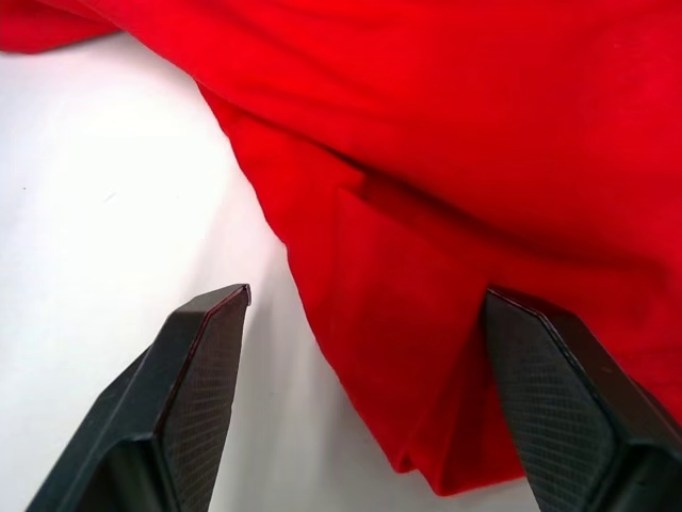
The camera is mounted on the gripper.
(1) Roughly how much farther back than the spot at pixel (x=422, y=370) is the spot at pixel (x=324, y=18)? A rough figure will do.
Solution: About 45 mm
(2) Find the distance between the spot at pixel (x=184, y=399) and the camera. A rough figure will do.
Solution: About 63 mm
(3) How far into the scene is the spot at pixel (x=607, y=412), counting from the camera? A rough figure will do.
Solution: About 57 mm
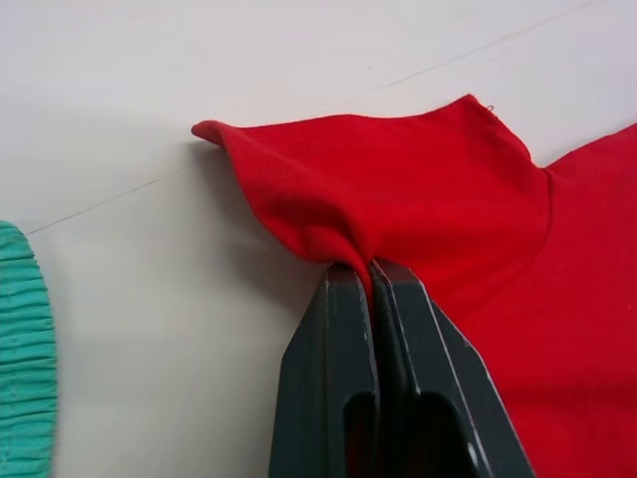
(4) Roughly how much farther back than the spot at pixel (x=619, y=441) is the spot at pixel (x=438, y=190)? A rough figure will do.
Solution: About 35 mm
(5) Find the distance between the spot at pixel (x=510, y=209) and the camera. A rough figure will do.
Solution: About 124 mm
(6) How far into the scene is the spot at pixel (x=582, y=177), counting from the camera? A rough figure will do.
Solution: About 140 mm
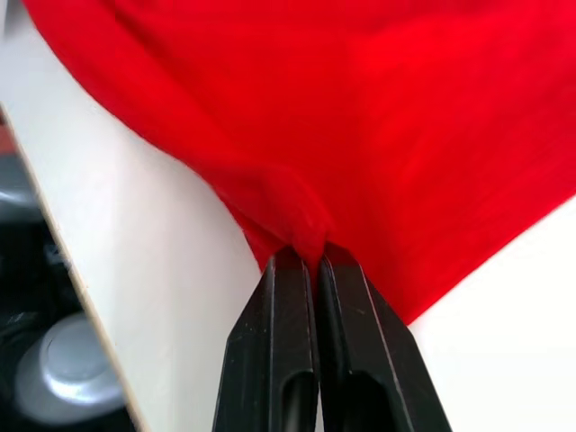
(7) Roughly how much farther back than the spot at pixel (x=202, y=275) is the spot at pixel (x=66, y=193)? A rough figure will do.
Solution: About 49 mm
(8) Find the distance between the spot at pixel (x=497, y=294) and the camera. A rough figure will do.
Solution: About 119 mm
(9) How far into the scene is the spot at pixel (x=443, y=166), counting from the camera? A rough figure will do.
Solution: About 145 mm
